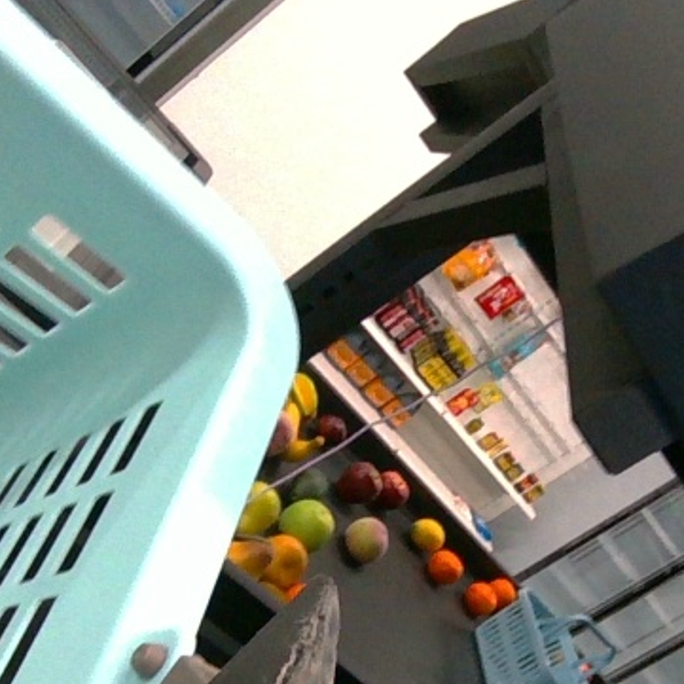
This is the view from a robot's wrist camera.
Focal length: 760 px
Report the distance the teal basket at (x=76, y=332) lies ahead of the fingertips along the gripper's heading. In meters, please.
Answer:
About 0.171 m along the axis.
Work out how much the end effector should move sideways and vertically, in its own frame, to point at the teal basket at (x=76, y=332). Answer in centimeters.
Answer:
You'd move 14.3 cm to the left and 3.1 cm down.
